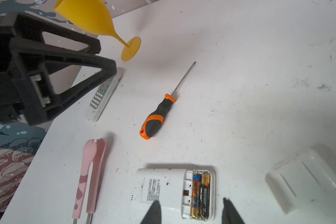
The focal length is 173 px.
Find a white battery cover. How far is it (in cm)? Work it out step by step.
Location: (302, 178)
Opposite edges: (273, 194), (328, 165)
Size in the image = sqrt((328 - 273)^2 + (194 - 165)^2) = 62 px
True size ≈ 5.6 cm
Distance from the camera = focal length * true size / size in the image = 173 * 5.6 / 62 = 15.6 cm
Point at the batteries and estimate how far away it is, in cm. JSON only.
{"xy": [202, 195], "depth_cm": 20.0}
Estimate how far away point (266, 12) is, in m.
0.267
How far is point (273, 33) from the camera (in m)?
0.246
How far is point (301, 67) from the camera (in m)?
0.207
